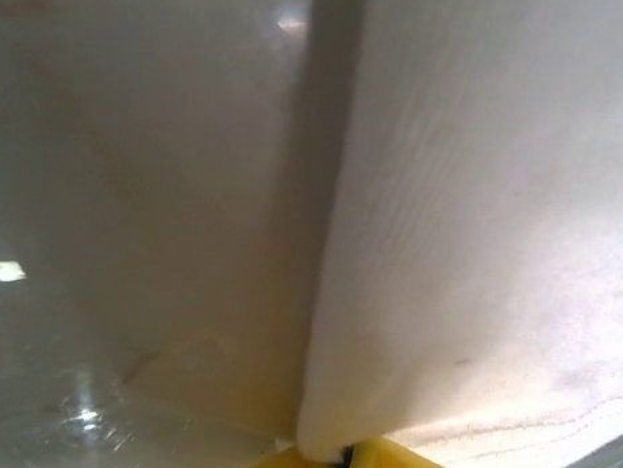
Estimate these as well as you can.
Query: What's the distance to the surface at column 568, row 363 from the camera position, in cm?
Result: 10 centimetres
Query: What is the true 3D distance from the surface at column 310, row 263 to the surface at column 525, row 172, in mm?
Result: 29 millimetres
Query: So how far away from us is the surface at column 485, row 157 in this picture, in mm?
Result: 60 millimetres
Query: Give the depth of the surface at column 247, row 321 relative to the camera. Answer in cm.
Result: 6 centimetres
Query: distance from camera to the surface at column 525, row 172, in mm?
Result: 64 millimetres
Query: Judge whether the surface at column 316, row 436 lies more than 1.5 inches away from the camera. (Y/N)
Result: Y
